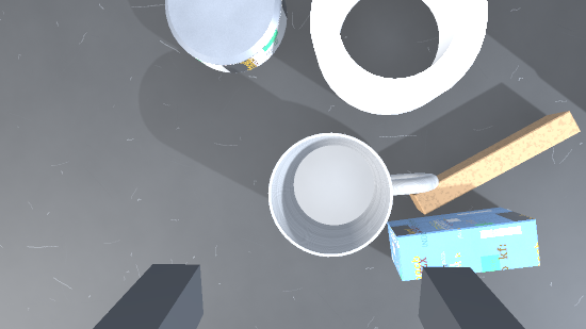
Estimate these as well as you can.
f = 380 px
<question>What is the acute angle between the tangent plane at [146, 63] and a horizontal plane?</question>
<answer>About 0°</answer>
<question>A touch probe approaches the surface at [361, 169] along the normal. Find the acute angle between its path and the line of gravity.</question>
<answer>About 1°</answer>
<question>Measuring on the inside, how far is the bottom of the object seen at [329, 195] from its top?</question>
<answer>About 78 millimetres</answer>
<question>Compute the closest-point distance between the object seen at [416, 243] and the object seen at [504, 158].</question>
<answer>About 7 millimetres</answer>
